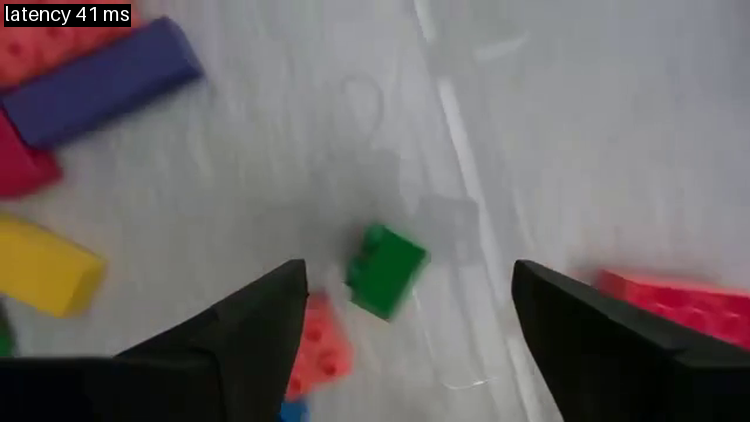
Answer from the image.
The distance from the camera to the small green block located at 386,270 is 5.8 inches.
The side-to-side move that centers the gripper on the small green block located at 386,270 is 0.2 inches to the left.
